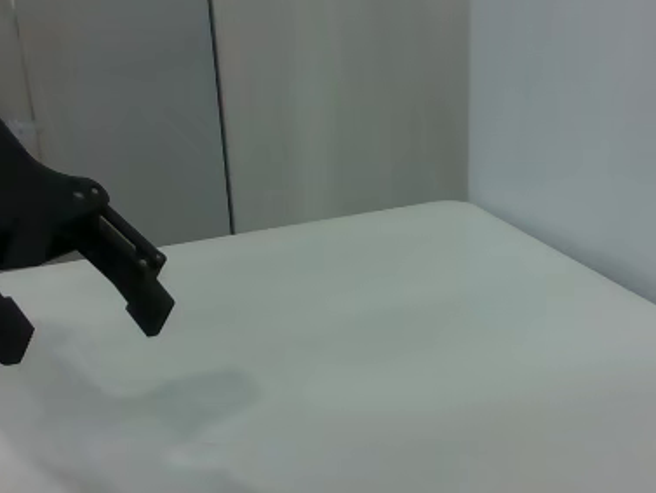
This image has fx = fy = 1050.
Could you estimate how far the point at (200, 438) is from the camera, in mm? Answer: The camera is 646 millimeters from the point at (200, 438).
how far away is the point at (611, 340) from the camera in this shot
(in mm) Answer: 751 millimeters, roughly.
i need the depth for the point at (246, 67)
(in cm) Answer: The depth is 174.5 centimeters.
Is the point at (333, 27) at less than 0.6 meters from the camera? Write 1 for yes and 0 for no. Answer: 0
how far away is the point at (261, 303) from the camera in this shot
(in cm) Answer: Looks like 83.7 centimeters.
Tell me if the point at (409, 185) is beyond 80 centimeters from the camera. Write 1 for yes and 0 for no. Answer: 1
